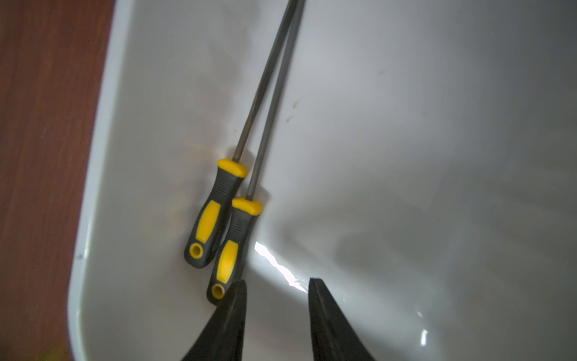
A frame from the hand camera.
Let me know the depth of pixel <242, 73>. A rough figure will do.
Maybe 11 centimeters.

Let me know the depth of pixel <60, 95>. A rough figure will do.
Maybe 15 centimeters.

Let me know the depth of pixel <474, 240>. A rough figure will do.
Maybe 10 centimeters.

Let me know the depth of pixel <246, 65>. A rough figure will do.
Maybe 11 centimeters.

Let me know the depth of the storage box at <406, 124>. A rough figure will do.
Maybe 10 centimeters.

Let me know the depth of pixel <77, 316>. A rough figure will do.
Maybe 8 centimeters.

